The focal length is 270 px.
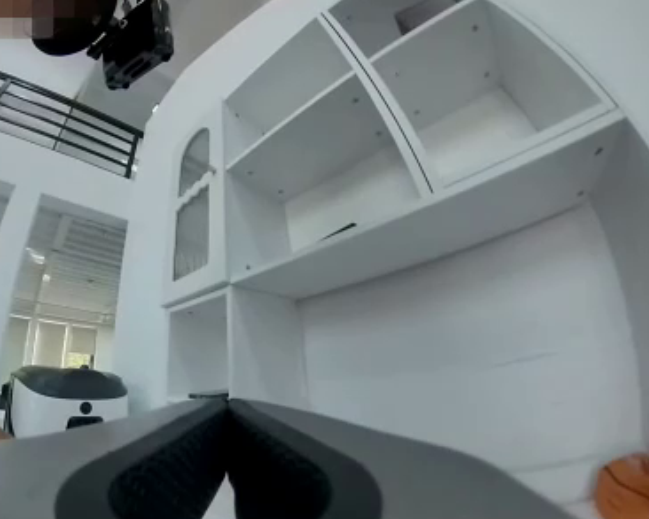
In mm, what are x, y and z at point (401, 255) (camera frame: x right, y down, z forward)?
(139, -6, 502)

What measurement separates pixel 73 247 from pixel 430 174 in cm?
297.1

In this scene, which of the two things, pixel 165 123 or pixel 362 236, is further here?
pixel 165 123

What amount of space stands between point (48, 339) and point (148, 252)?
487.1cm

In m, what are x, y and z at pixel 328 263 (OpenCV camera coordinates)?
(0.008, 0.006, 0.480)

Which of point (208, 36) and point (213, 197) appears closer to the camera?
point (213, 197)

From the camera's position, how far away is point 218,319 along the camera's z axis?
727 millimetres

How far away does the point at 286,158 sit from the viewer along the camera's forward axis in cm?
63.5

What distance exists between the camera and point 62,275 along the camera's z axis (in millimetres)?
2285

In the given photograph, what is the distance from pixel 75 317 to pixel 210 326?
521.0 centimetres

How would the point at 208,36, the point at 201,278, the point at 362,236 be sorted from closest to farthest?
1. the point at 362,236
2. the point at 201,278
3. the point at 208,36

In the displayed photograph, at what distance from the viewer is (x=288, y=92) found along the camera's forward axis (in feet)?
2.494

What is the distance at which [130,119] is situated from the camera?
2.753 meters

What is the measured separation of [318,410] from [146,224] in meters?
1.481

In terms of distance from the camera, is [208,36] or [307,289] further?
[208,36]

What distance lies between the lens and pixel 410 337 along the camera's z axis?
1.753ft

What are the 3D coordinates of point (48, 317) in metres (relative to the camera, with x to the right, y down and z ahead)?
(-5.143, 1.192, 3.262)

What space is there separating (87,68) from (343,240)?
372.4 centimetres

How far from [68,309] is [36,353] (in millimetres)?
1255

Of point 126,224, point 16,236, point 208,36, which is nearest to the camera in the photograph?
point 16,236

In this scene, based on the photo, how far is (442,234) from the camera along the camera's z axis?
1.471ft

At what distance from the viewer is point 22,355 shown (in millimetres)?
2713

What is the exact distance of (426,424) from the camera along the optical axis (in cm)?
47.2
